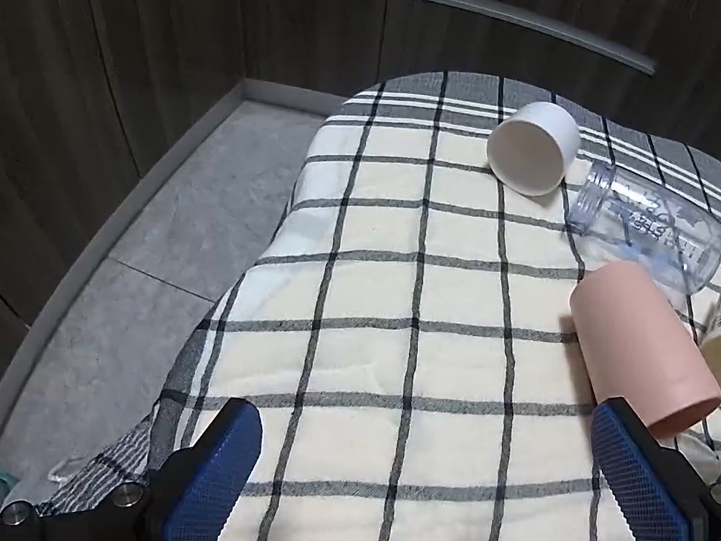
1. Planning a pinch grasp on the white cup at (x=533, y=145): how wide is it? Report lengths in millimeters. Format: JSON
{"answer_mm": 66}
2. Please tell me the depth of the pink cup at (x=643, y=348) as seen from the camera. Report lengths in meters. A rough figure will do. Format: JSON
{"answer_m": 0.23}
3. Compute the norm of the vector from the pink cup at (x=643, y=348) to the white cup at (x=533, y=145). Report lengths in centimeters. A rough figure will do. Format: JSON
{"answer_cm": 19}
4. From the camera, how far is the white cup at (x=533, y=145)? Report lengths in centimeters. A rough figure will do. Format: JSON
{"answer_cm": 34}
